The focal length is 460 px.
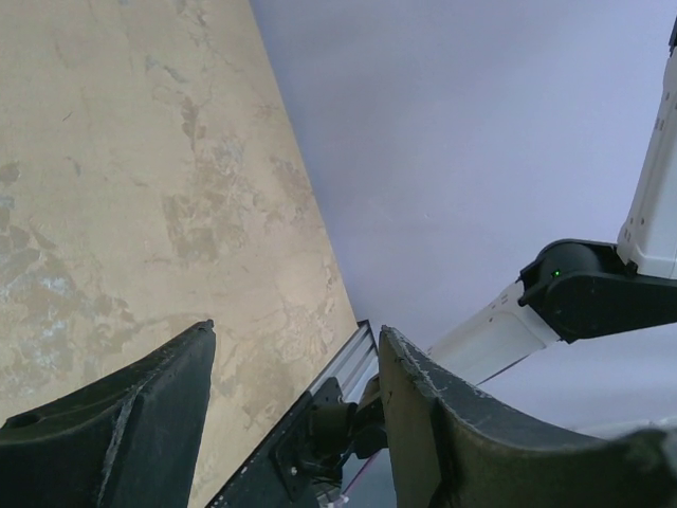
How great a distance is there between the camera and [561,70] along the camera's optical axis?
68.7 cm

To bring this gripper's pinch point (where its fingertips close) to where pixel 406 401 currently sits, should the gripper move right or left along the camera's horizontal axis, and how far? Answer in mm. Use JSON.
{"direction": "right", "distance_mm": 29}

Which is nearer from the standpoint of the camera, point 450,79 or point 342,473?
point 342,473

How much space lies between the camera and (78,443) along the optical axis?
0.060 meters

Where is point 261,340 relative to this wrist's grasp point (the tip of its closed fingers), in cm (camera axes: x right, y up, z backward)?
(-8.4, -8.3, -42.3)

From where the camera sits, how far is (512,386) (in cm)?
81.5

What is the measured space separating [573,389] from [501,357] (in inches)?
16.67

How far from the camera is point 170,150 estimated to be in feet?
1.663

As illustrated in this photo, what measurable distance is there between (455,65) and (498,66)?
6.6cm

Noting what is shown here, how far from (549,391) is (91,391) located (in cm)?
84.9

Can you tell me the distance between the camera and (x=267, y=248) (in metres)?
0.640

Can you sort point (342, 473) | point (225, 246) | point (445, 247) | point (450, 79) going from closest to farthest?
point (225, 246)
point (342, 473)
point (450, 79)
point (445, 247)

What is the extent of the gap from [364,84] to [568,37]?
12.32 inches

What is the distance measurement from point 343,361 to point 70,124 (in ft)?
1.732

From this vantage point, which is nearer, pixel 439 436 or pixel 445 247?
pixel 439 436

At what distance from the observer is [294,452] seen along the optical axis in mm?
553

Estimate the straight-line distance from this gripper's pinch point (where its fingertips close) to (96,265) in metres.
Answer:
0.305

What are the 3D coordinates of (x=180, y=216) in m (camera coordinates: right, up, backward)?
(-0.174, 0.041, -0.494)

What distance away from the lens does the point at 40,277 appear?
13.15 inches

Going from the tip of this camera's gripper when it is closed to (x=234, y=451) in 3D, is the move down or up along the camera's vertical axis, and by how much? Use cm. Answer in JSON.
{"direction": "down", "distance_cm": 18.3}

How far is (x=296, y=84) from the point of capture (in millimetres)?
817

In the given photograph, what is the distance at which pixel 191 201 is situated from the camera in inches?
20.39

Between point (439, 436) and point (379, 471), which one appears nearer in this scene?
point (439, 436)

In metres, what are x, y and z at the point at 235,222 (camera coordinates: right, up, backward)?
(-0.134, 0.040, -0.584)

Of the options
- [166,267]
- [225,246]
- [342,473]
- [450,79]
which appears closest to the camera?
[166,267]

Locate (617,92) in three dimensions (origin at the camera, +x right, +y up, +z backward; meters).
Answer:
(0.404, 0.234, -0.671)

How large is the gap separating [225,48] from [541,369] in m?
0.737
